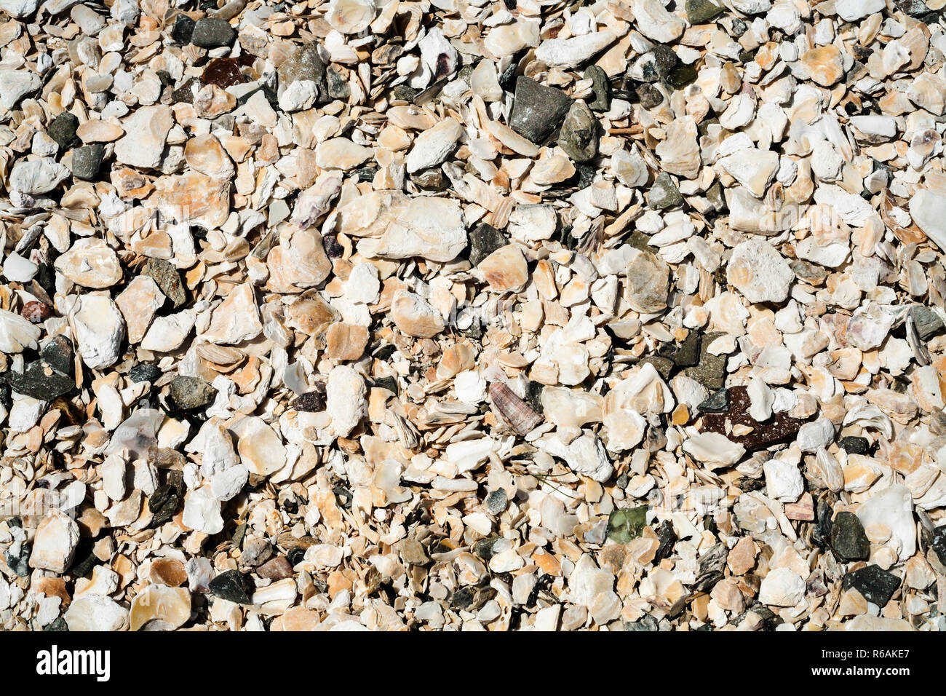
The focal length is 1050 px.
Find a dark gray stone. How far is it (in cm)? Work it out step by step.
Location: (538, 109)
Endpoints: (533, 142), (540, 84)
Size in the image = √((540 - 533)² + (142 - 84)²) = 58 px
True size ≈ 2.4 cm
Distance = focal length × true size / size in the image = 1050 × 2.4 / 58 = 43.4 cm
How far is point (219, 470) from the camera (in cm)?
41.7
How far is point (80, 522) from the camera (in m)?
0.41
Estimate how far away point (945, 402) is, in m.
0.42
